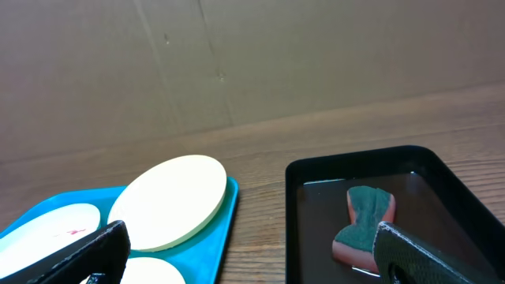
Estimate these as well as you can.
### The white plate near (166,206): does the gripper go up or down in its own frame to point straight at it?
down

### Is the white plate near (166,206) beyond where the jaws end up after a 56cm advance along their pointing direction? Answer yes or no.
no

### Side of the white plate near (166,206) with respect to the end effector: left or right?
left

